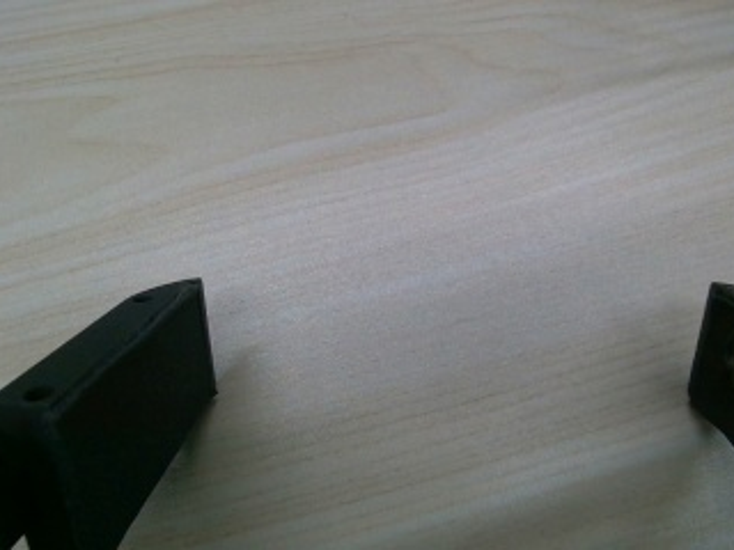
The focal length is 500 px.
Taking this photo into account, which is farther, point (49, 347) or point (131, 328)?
point (49, 347)

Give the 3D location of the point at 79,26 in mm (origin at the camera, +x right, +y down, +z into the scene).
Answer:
(-85, -74, 153)

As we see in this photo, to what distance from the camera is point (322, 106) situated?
134 millimetres

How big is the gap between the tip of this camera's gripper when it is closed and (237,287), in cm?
4.7

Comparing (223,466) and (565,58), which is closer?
(223,466)

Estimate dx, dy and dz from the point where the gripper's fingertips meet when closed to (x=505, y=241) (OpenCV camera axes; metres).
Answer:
(0.013, -0.015, 0.000)

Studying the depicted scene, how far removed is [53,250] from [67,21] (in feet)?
0.26

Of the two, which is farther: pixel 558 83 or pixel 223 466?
pixel 558 83

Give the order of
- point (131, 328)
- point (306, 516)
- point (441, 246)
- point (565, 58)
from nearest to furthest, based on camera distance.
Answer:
point (131, 328)
point (306, 516)
point (441, 246)
point (565, 58)

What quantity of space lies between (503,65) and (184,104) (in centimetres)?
8.7

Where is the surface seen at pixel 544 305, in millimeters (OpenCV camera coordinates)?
(39, 7, 105)

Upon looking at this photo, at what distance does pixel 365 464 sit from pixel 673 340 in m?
0.07

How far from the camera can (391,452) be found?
9.6cm

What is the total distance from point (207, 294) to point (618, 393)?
89 millimetres

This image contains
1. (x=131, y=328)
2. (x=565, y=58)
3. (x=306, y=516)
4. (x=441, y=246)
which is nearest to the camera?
(x=131, y=328)

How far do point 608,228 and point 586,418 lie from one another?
45 millimetres

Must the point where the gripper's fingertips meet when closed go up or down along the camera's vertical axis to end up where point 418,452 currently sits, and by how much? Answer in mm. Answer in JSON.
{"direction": "down", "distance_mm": 27}

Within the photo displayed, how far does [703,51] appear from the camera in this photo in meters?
0.13

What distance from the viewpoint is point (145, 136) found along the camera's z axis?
133 mm

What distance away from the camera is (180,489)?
0.10 m

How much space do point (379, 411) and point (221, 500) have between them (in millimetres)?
34

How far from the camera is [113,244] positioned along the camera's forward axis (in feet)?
0.39

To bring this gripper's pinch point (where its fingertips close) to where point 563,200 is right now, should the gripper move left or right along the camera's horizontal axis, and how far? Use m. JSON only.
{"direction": "right", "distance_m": 0.028}

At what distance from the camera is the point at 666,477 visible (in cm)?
9.0

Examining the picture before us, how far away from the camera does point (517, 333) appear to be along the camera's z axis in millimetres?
103

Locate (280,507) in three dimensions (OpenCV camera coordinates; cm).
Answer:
(-1.6, 4.3, 9.4)

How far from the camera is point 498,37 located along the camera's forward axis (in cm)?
14.0
